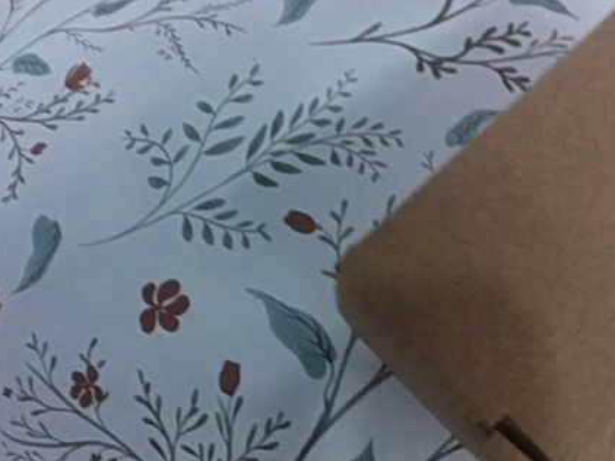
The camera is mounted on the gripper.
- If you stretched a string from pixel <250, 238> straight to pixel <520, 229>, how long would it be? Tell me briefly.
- Around 8.6 cm, point to point.
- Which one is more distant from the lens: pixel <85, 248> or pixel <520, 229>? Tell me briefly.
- Pixel <85, 248> is farther.
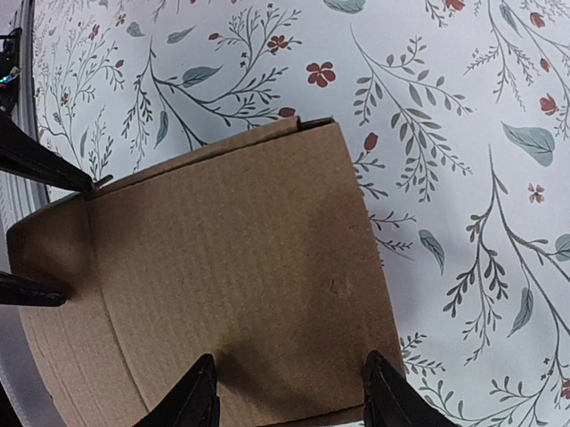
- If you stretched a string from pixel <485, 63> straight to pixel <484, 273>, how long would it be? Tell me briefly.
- Around 11.1 cm, point to point.
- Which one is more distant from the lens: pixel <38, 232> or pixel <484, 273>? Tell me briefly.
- Pixel <484, 273> is farther.
